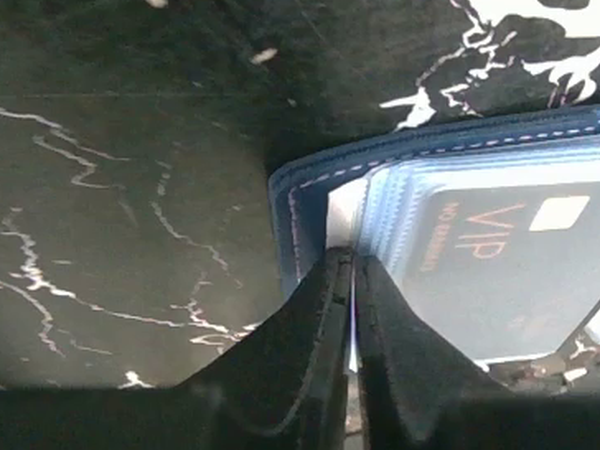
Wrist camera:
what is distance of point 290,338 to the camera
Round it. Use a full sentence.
Measured from the camera, point 290,338 is 10 cm away.
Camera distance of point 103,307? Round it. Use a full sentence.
Relative to the camera, point 103,307 sits at a depth of 15 cm.
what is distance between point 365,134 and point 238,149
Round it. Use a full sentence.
Between point 365,134 and point 238,149, the distance is 2 cm.
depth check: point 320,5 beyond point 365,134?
no
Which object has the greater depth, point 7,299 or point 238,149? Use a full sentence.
Of point 7,299 and point 238,149, the one with the larger depth is point 7,299.
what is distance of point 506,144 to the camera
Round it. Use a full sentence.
The estimated depth of point 506,144 from the camera is 12 cm.
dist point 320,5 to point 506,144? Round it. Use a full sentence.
The Euclidean distance from point 320,5 to point 506,144 measures 5 cm.
